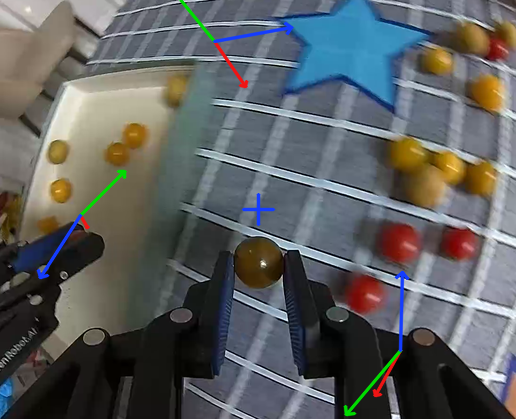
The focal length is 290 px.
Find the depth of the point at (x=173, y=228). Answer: 20.4 centimetres.
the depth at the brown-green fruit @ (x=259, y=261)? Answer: 11.9 centimetres.
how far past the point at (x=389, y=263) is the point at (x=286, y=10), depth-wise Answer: 5.6 centimetres.
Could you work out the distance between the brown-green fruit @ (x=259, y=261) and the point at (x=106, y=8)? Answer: 181.1 centimetres.
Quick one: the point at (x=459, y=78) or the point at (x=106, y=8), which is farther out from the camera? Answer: The point at (x=106, y=8).
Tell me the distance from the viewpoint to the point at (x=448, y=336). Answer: 13.5 centimetres.
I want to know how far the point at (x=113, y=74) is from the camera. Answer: 23.6 centimetres.
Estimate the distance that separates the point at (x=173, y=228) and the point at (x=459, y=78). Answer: 23.5 centimetres.
